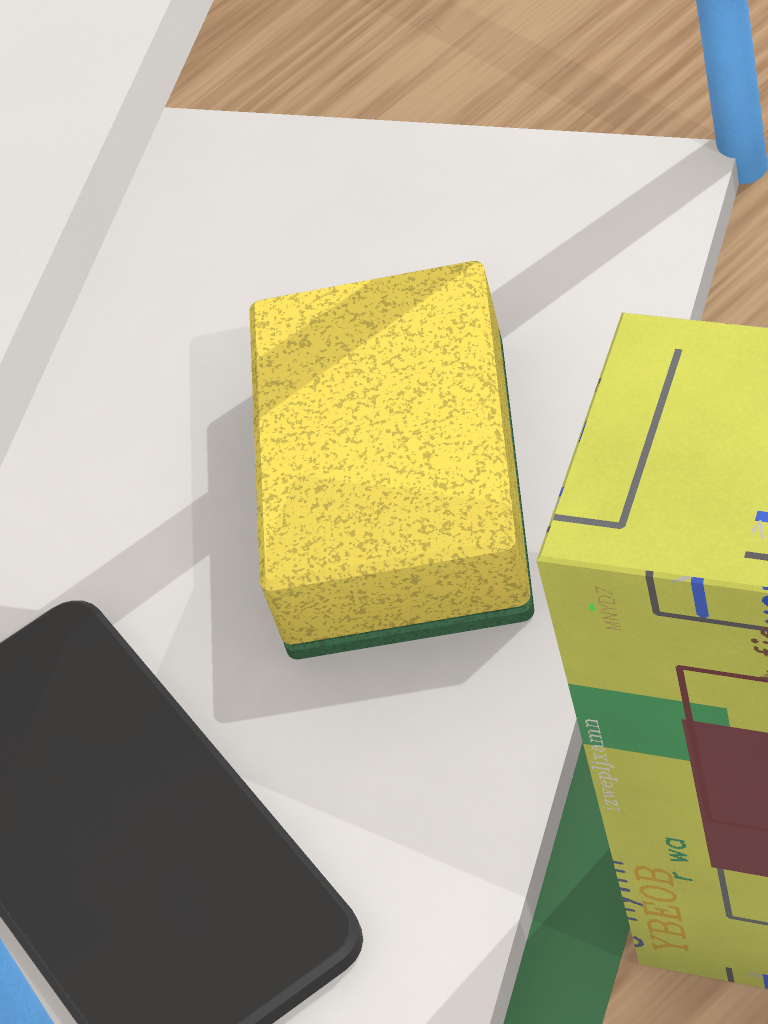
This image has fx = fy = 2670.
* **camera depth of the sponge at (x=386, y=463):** 70 cm
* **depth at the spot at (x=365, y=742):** 69 cm
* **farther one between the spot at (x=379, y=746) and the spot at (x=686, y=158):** the spot at (x=686, y=158)
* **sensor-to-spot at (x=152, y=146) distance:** 85 cm
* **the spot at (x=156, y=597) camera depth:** 73 cm
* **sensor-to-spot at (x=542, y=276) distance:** 78 cm
